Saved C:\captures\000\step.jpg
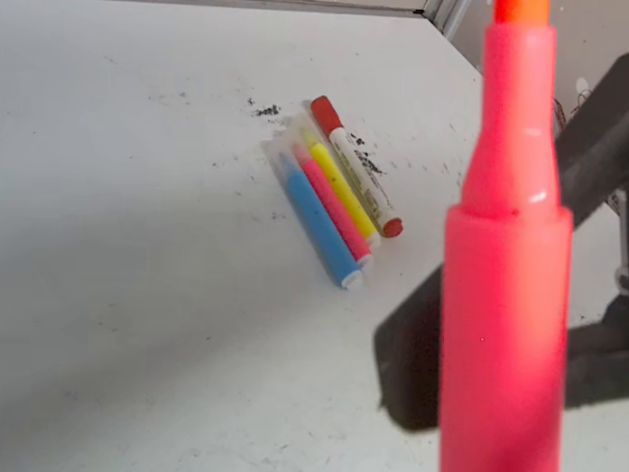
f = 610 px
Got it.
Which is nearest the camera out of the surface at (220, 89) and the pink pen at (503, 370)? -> The pink pen at (503, 370) is closer to the camera.
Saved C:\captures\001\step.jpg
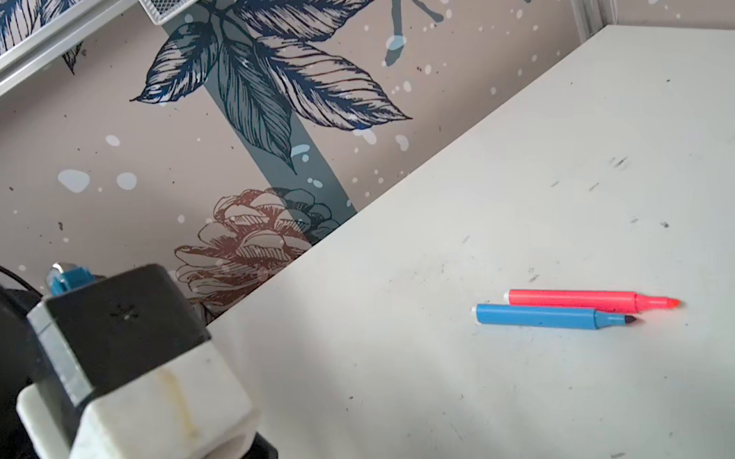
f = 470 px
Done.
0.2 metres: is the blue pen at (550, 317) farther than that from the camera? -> Yes.
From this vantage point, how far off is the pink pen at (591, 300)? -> Its depth is about 0.364 metres.
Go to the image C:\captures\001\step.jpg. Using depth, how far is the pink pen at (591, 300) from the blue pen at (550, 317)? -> 0.032 metres
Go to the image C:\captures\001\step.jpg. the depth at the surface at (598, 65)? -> Approximately 0.628 metres.
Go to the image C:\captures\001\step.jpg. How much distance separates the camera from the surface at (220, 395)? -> The depth is 0.098 metres.
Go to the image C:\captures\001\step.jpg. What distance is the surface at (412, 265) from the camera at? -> That's 0.519 metres.
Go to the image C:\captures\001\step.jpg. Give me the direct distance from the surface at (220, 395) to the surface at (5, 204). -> Estimated: 0.630 metres.
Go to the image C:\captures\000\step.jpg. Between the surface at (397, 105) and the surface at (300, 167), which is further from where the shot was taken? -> The surface at (397, 105) is the more distant one.
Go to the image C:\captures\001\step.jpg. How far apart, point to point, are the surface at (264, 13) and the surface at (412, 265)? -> Roughly 0.352 metres.
